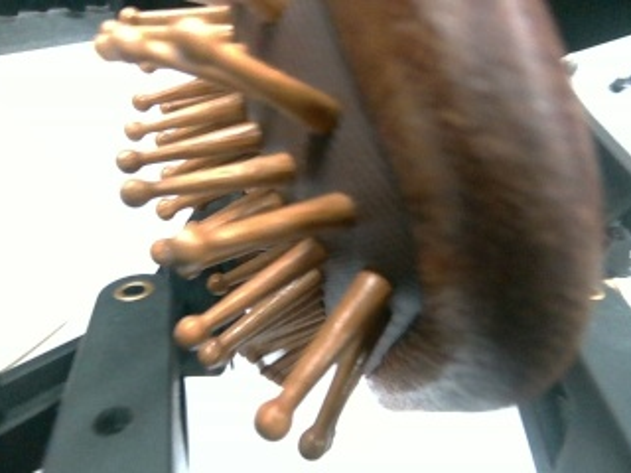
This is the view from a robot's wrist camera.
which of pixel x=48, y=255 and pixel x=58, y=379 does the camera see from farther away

Pixel x=48, y=255

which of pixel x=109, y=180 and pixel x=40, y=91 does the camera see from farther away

Pixel x=40, y=91

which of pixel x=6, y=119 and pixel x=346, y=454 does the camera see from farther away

Pixel x=346, y=454

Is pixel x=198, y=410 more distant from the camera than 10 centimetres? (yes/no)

Yes

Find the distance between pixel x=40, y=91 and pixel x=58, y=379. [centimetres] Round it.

42 centimetres

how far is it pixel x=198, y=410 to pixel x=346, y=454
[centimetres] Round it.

8 centimetres

